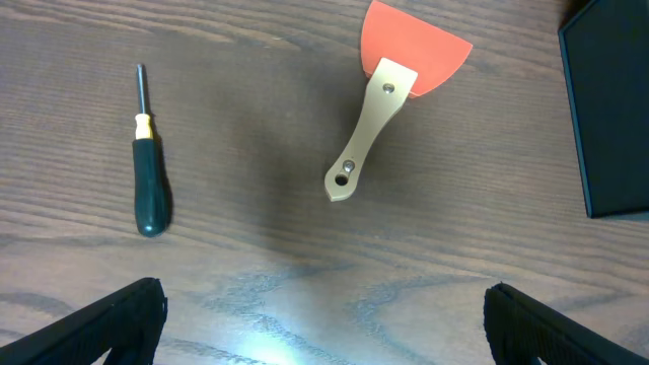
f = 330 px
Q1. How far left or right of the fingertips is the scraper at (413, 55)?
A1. right: 7.6 cm

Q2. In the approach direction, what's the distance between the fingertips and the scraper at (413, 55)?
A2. 23.5 cm

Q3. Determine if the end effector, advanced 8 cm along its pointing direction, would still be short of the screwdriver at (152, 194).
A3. yes

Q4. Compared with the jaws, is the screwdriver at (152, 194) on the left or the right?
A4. left

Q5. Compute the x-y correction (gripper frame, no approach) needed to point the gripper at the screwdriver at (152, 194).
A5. left: 13.1 cm and down: 4.4 cm

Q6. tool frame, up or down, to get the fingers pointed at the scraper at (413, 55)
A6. up

